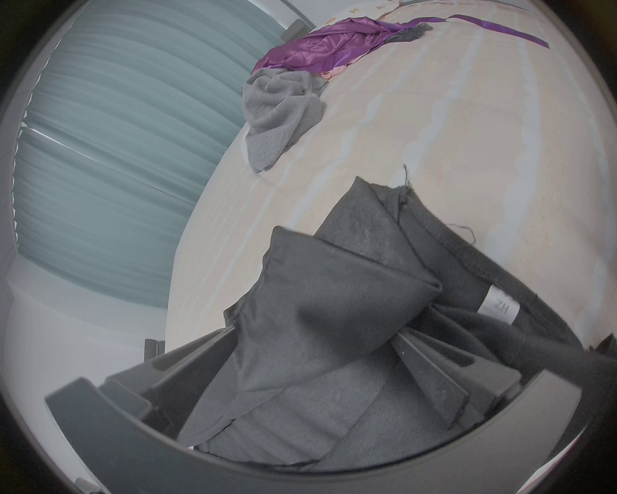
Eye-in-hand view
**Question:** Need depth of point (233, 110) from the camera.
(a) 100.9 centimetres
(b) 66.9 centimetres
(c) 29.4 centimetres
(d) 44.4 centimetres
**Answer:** a

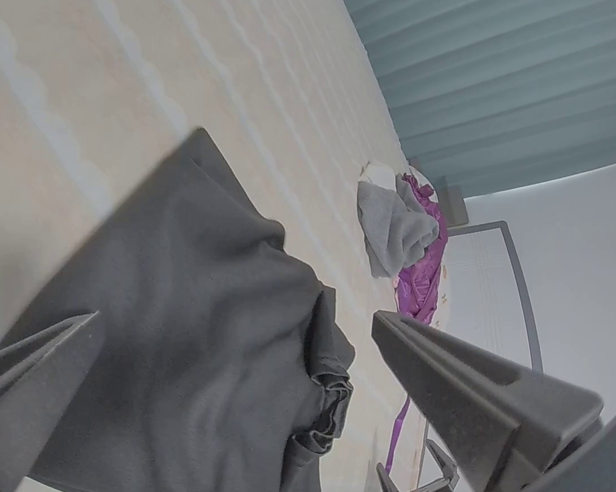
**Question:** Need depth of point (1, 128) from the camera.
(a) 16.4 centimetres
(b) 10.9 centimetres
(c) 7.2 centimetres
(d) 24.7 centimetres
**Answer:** c

